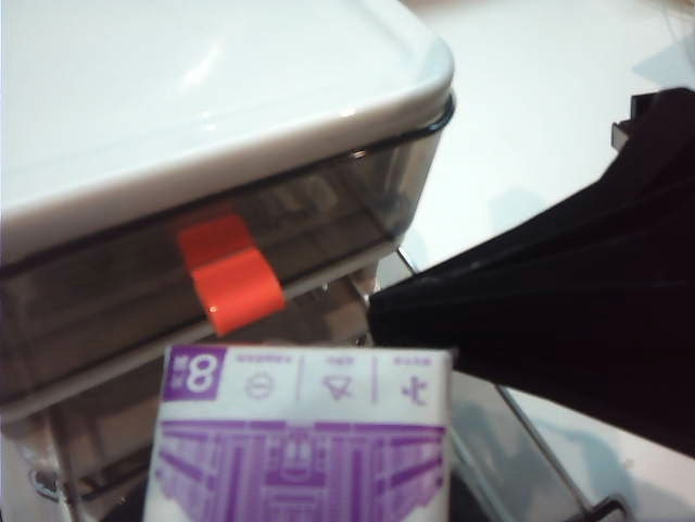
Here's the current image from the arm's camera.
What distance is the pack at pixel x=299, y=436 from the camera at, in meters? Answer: 0.075 m
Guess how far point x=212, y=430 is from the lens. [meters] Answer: 0.075 m
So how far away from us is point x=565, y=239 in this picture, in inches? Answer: 3.9 in
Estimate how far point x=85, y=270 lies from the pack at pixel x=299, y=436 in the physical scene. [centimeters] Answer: 5.5 cm
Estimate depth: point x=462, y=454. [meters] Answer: 0.218 m
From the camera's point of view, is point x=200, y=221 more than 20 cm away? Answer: no
